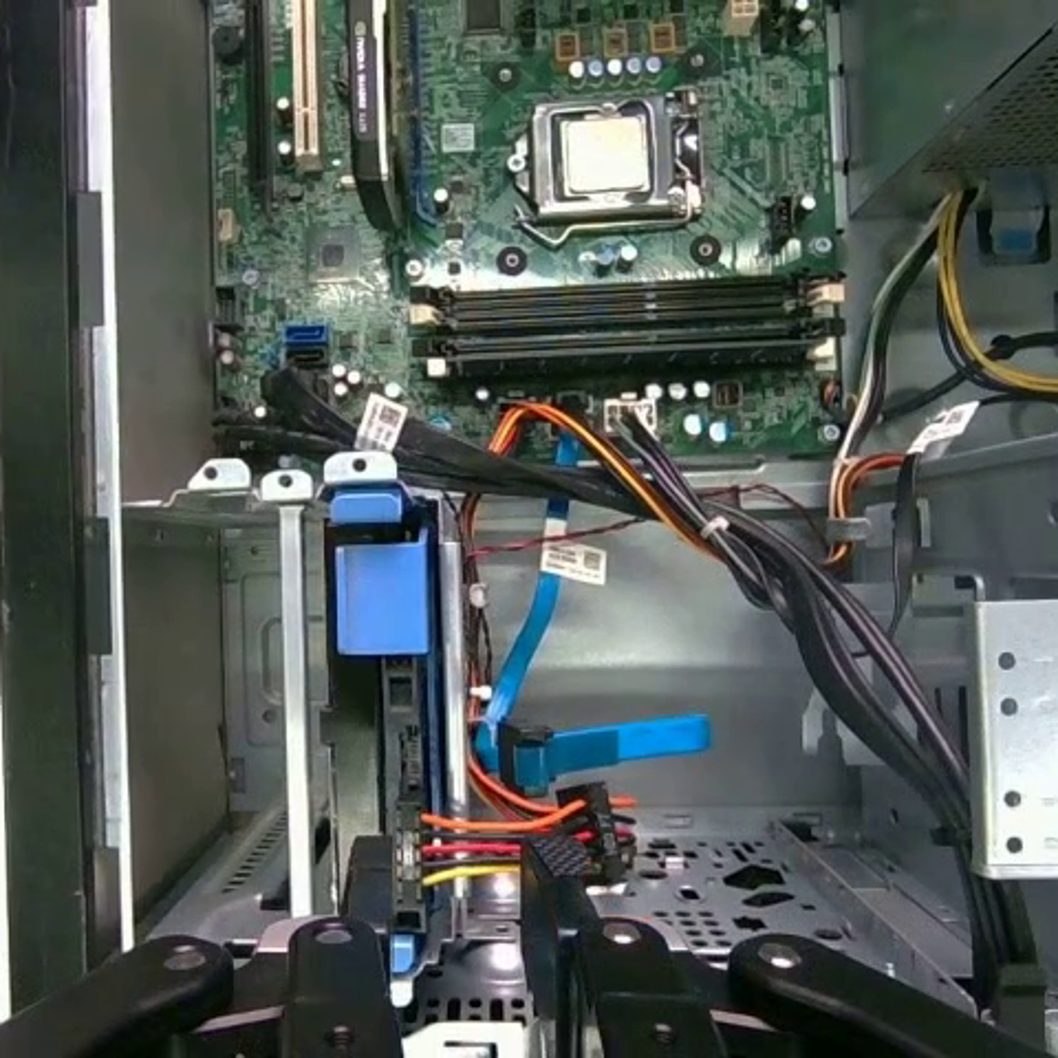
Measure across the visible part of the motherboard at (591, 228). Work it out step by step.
Actual span ≈ 24.7 cm
Endpoints: (217, 228), (836, 228)
Apparent span = 836 - 217 = 619 px
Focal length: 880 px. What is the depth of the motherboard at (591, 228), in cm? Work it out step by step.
Distance = focal length · actual span / apparent span = 880 · 24.7 / 619 = 35.1 cm
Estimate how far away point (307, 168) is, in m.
0.35
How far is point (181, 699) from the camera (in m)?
0.31
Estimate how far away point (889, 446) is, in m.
0.34
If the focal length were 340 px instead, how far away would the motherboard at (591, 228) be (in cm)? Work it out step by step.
Distance = focal length · actual span / apparent span = 340 · 24.7 / 619 = 13.6 cm
